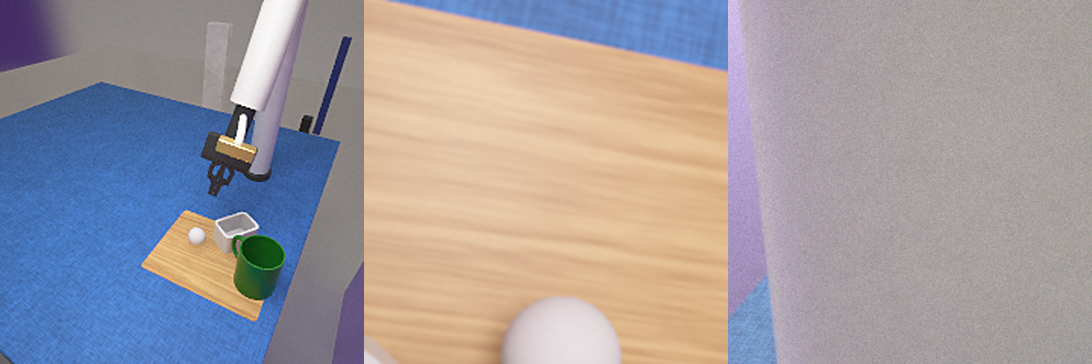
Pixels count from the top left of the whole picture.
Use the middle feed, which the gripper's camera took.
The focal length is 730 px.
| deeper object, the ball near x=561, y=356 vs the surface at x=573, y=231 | the surface at x=573, y=231 |
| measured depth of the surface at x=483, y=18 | 292 millimetres |
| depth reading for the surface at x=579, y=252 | 287 millimetres |
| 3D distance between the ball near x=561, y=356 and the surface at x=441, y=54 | 126 millimetres |
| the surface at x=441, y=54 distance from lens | 285 millimetres |
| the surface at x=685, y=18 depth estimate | 311 millimetres |
